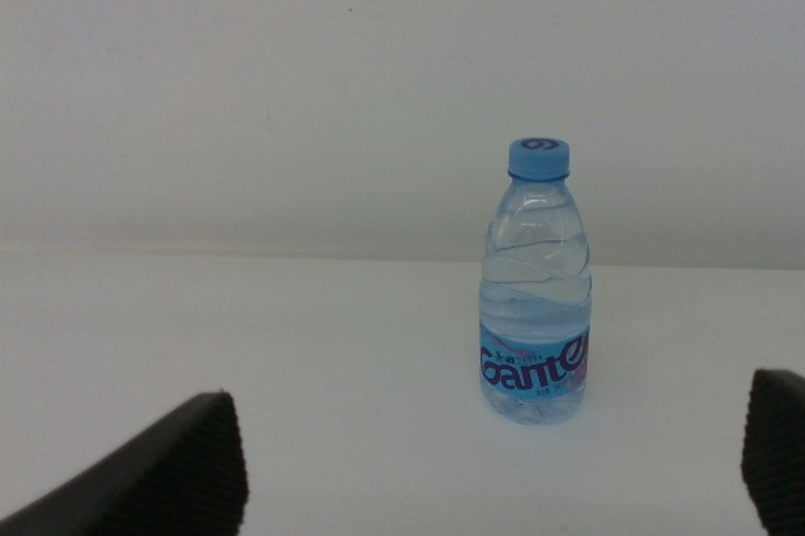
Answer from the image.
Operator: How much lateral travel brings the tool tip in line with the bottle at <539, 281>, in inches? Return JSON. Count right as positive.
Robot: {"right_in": 1.2}
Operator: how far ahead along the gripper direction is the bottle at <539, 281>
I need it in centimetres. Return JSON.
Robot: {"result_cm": 22.5}
